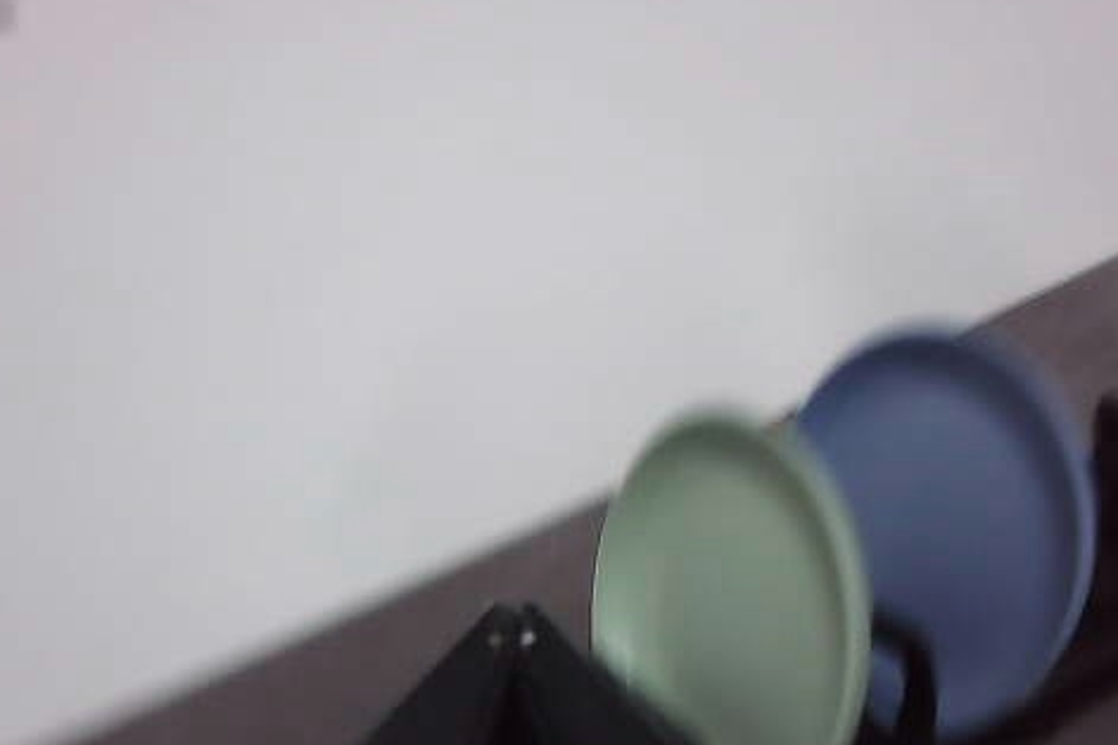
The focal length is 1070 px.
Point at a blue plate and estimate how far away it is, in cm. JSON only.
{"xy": [950, 444], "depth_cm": 52.3}
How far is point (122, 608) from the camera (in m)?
0.748
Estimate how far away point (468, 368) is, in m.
0.812
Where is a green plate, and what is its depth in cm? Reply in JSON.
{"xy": [727, 575], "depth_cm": 51.0}
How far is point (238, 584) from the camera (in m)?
0.777
